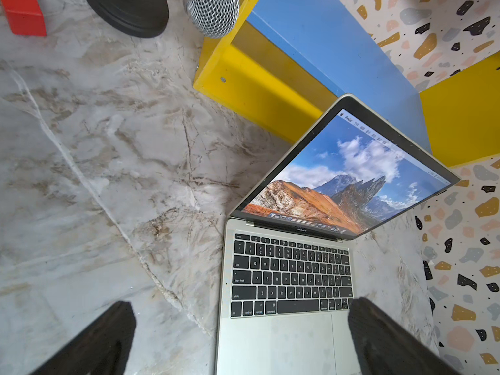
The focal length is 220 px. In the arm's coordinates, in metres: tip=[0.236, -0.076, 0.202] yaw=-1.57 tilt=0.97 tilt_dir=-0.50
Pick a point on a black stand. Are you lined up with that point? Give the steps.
Black stand: at (129, 3)
Spot straight below the gripper: (143, 286)
Offset right in the image ≈ -0.069 m
Offset up in the image ≈ 0.331 m
Image right, in the arm's axes = (cos(yaw), sin(yaw)) = (cos(-1.57), sin(-1.57)) = (0.001, -1.000)
Image up, in the arm's axes = (-sin(yaw), cos(yaw)) = (1.000, 0.001)
Move = offset right × image right + offset up × image up = -0.069 × (0.001, -1.000) + 0.331 × (1.000, 0.001) = (0.331, 0.069) m
Goal = tip + move = (0.236, -0.076) + (0.331, 0.069) = (0.567, -0.007) m
Length of the move = √(0.331² + 0.069²) = 0.338 m
Lined up (within 0.02 m)? 0.338 ≥ 0.02, so no
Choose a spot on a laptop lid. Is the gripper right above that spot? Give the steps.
Laptop lid: at (355, 173)
Spot straight below the gripper: (143, 286)
Offset right in the image ≈ 0.201 m
Offset up in the image ≈ 0.121 m
Image right, in the arm's axes = (cos(yaw), sin(yaw)) = (cos(-1.57), sin(-1.57)) = (0.001, -1.000)
Image up, in the arm's axes = (-sin(yaw), cos(yaw)) = (1.000, 0.001)
Move = offset right × image right + offset up × image up = 0.201 × (0.001, -1.000) + 0.121 × (1.000, 0.001) = (0.121, -0.201) m
Goal = tip + move = (0.236, -0.076) + (0.121, -0.201) = (0.357, -0.277) m
Length of the move = √(0.121² + (-0.201)²) = 0.235 m
Lined up (within 0.02 m)? 0.235 ≥ 0.02, so no
